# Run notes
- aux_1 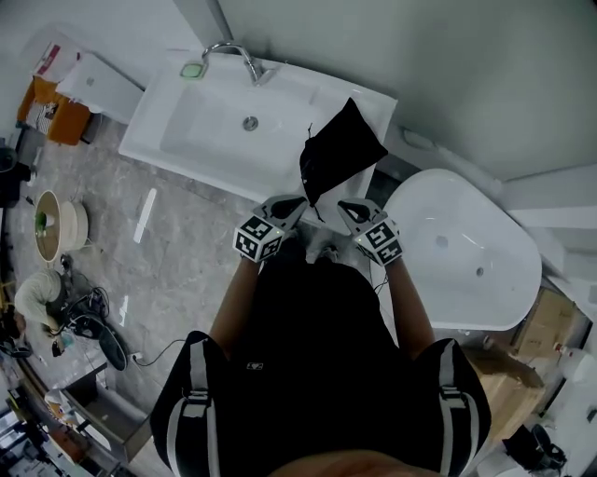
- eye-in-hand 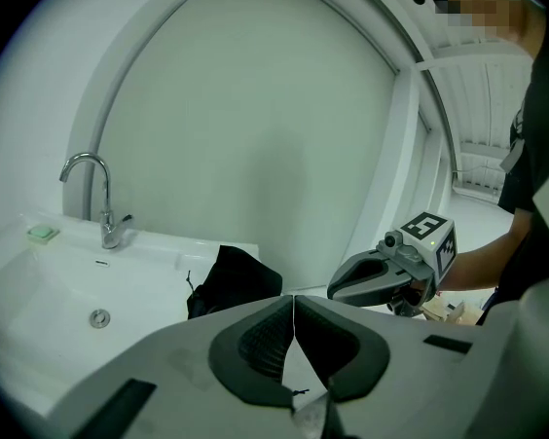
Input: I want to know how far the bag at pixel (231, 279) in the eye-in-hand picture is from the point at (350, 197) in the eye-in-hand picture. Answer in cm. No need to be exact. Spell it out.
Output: eighty-nine centimetres
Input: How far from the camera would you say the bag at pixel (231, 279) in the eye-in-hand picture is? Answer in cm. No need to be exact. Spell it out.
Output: thirty-three centimetres
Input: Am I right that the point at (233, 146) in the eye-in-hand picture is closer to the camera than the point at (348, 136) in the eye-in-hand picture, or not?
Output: yes
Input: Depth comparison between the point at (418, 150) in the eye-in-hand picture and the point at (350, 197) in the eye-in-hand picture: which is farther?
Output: the point at (418, 150) in the eye-in-hand picture
